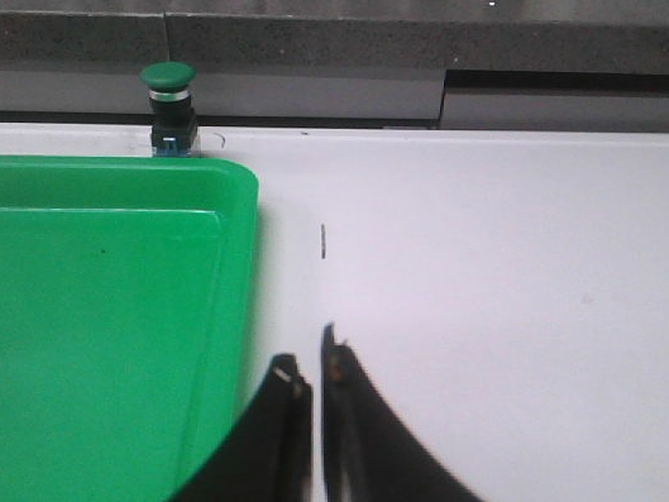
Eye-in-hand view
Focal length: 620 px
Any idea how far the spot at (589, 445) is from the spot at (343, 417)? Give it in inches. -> 9.3
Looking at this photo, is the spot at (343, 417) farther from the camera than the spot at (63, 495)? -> No.
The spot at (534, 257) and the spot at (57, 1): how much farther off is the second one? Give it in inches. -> 3.5
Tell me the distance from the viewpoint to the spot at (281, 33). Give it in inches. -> 19.0
